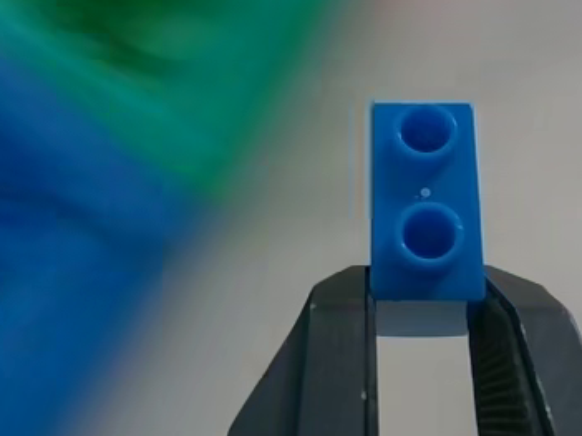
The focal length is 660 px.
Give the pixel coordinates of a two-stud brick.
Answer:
(425, 199)

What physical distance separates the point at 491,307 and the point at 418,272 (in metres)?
0.010

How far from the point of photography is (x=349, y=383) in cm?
6.6

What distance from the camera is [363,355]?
70 mm

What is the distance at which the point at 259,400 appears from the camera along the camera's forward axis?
0.068 m

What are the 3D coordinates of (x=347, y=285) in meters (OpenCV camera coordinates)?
(0.008, 0.009, 0.087)

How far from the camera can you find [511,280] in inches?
3.40

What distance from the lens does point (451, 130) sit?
3.59 inches

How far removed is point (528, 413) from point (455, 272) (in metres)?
0.025

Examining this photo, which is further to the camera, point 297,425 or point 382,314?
point 382,314

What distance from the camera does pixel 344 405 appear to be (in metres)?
0.063

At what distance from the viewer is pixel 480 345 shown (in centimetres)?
8.5

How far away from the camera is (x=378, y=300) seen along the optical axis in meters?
0.084

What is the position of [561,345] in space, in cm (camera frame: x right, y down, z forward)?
(2.9, 1.4, 6.8)

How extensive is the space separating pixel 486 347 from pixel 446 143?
2.9 centimetres

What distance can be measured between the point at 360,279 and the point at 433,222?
13 millimetres
